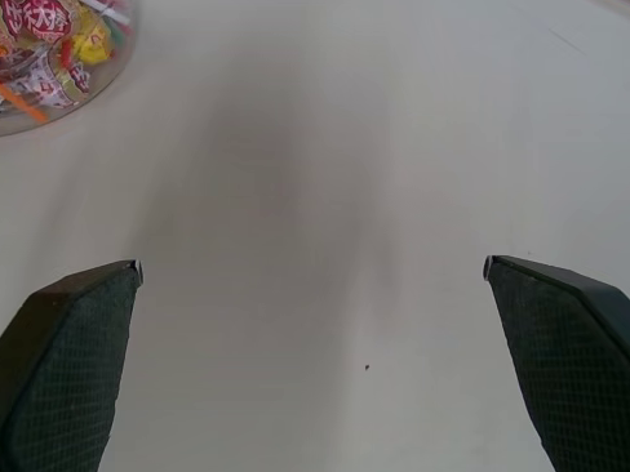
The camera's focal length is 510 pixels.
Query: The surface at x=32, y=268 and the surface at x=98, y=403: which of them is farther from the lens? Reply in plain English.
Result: That would be the surface at x=32, y=268.
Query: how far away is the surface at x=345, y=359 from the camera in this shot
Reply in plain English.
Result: Close to 18.6 centimeters.
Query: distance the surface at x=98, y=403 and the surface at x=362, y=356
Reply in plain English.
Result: ~12.1 centimeters
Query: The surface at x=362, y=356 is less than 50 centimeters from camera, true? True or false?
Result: True
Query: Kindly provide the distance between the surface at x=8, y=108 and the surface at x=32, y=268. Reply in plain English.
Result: Roughly 6.8 centimeters.
